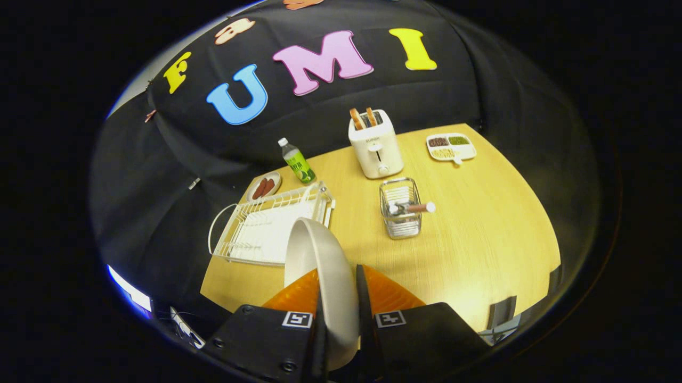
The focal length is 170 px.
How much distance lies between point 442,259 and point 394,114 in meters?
0.68

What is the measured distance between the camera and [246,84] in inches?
19.89

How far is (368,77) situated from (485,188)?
0.62 meters

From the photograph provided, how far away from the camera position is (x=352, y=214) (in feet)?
1.45

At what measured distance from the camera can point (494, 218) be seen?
272 mm

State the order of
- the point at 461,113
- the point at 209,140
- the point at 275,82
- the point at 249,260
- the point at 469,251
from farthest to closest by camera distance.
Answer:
the point at 209,140 → the point at 461,113 → the point at 275,82 → the point at 249,260 → the point at 469,251

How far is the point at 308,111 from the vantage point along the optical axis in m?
0.65

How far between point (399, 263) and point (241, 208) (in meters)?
0.66

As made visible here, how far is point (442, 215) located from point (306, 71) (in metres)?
0.74

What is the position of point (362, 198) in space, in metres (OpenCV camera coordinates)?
(0.044, 0.000, 0.469)

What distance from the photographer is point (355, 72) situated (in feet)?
1.68

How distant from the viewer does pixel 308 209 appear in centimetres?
51.2

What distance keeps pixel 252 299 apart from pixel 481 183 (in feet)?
2.26

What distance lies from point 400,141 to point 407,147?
0.06 metres

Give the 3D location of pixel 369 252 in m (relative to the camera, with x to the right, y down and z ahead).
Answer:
(0.049, 0.130, 0.347)

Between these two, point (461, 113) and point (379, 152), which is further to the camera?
point (461, 113)

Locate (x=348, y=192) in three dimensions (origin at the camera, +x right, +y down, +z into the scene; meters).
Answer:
(0.008, -0.019, 0.506)

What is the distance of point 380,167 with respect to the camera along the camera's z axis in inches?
18.19

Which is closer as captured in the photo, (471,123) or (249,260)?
(249,260)

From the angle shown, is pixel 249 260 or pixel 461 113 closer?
pixel 249 260

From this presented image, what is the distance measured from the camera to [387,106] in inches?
24.89

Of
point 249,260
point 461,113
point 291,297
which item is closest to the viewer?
point 291,297

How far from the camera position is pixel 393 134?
41.5 centimetres
